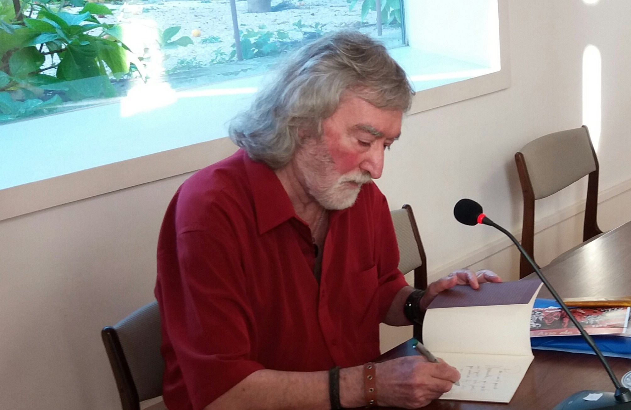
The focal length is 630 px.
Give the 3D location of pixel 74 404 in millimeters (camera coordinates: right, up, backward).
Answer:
(-642, -533, -1679)

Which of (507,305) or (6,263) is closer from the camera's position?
(507,305)

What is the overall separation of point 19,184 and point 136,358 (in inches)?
21.9

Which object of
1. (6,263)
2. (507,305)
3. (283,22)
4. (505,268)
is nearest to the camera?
(507,305)

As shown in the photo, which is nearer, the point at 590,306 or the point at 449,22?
the point at 590,306

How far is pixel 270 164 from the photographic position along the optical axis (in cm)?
134

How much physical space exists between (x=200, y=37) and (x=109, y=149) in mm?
556

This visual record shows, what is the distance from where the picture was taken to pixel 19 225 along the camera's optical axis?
154 cm

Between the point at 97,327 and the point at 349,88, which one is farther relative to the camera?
the point at 97,327

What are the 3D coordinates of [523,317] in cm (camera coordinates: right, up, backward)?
(39, -21, -118)

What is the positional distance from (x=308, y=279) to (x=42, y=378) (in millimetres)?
801

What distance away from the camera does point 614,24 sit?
10.1 feet

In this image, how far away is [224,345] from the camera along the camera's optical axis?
1.14 meters

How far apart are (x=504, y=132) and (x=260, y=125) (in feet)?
5.37

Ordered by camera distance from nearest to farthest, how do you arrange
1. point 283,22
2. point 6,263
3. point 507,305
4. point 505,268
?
1. point 507,305
2. point 6,263
3. point 283,22
4. point 505,268

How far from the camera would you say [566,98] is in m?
2.94

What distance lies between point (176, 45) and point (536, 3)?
1578mm

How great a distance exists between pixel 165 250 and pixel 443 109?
1.49m

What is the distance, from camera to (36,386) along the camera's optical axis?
1.61 meters

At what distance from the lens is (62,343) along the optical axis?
1.64 m

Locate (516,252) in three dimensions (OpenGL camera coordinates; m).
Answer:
(0.91, -0.21, -2.85)

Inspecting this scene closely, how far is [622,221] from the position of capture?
11.2 feet

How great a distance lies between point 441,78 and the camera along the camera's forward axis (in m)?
2.52
